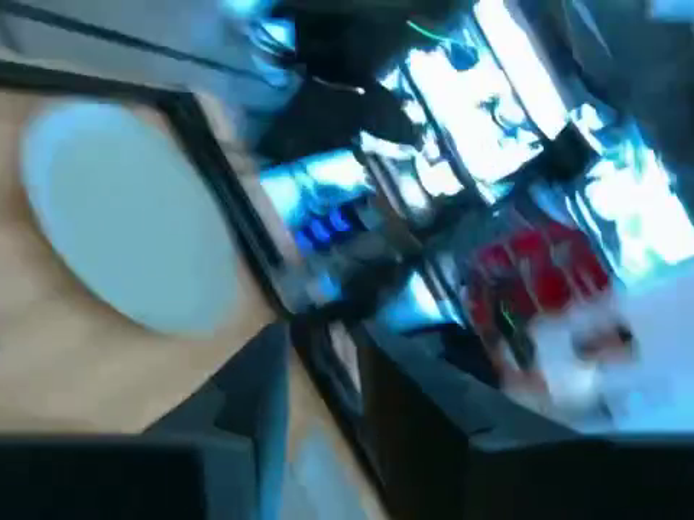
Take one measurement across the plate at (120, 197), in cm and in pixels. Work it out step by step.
True size ≈ 27.5 cm
Edge pixels: (49, 108), (215, 330)
Size in the image = √((215 - 49)² + (330 - 108)²) = 277 px
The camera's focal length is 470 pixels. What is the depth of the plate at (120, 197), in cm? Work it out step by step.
Depth = focal length × true size / size in the image = 470 × 27.5 / 277 = 46.7 cm
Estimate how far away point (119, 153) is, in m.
0.507
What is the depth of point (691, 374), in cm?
199.7
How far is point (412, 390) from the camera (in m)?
0.075
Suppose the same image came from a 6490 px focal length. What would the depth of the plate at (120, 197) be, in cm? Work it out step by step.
Depth = focal length × true size / size in the image = 6490 × 27.5 / 277 = 644.3 cm
